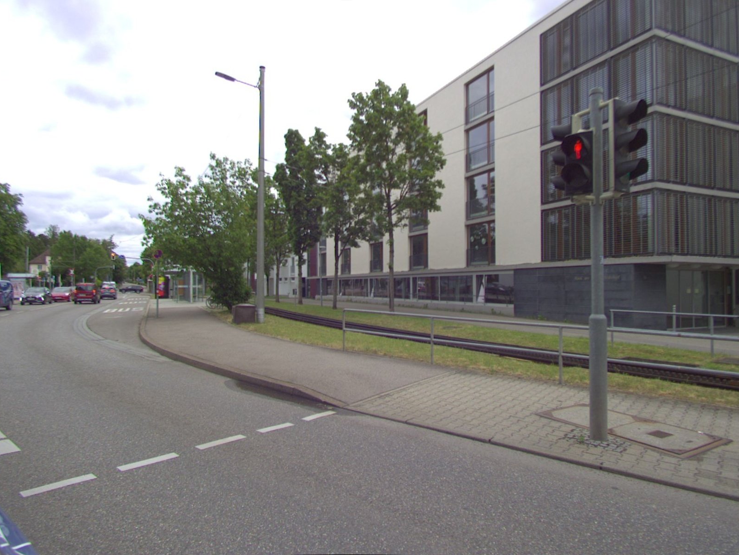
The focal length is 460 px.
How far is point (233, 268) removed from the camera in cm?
2044

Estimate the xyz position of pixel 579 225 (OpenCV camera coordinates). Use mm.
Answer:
(8984, -2171, 20160)

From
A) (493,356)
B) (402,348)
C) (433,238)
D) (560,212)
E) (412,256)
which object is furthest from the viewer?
(412,256)

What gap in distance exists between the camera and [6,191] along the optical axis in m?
68.8

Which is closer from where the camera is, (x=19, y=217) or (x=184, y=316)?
(x=184, y=316)

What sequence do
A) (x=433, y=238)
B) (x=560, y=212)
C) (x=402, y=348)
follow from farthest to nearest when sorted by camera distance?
(x=433, y=238), (x=560, y=212), (x=402, y=348)

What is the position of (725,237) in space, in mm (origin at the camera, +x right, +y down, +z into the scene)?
(13938, -1497, 18710)

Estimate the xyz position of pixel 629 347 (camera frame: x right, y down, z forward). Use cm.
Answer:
(638, 166, 1161)

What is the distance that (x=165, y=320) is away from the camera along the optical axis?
19247 millimetres

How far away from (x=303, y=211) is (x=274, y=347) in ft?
92.8

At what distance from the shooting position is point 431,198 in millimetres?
21311

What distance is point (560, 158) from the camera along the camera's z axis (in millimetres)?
5076

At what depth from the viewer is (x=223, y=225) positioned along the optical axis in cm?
2184

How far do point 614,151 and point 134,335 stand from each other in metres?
15.0

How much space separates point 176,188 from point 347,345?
12.3m

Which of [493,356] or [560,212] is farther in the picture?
[560,212]

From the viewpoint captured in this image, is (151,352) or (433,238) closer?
(151,352)

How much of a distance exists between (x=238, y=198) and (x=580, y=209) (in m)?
14.6

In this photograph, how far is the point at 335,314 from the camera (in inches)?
975

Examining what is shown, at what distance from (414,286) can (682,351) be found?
1980 cm

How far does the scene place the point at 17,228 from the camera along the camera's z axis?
7001 cm

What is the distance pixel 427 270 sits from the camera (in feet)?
94.4

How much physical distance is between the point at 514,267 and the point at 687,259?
7163 millimetres
